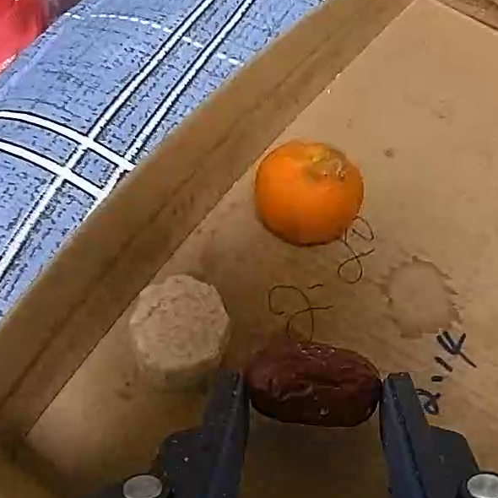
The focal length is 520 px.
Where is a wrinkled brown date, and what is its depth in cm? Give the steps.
Pixel: (296, 382)
Endpoints: (306, 423), (319, 343)
Size in pixels = √((319 - 306)² + (423 - 343)²) = 81 px
True size ≈ 1.9 cm
Distance = focal length · true size / size in pixels = 520 · 1.9 / 81 = 12.2 cm
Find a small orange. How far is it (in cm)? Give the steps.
Pixel: (310, 188)
Endpoints: (255, 192), (363, 192)
Size in pixels = 363 - 255 = 108 px
True size ≈ 3.2 cm
Distance = focal length · true size / size in pixels = 520 · 3.2 / 108 = 15.4 cm
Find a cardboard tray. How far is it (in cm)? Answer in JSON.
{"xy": [460, 81], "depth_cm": 22.4}
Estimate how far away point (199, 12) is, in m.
0.213
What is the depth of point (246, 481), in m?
0.125
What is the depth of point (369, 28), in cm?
22.2
